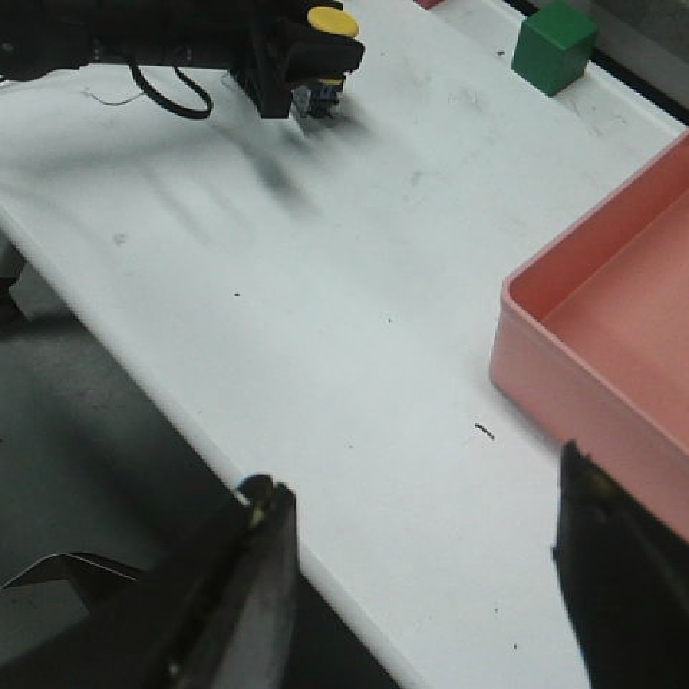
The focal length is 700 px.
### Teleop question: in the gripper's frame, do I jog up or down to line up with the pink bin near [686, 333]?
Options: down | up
down

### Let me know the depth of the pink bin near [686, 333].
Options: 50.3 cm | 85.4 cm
50.3 cm

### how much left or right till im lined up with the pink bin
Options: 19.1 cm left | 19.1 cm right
19.1 cm right

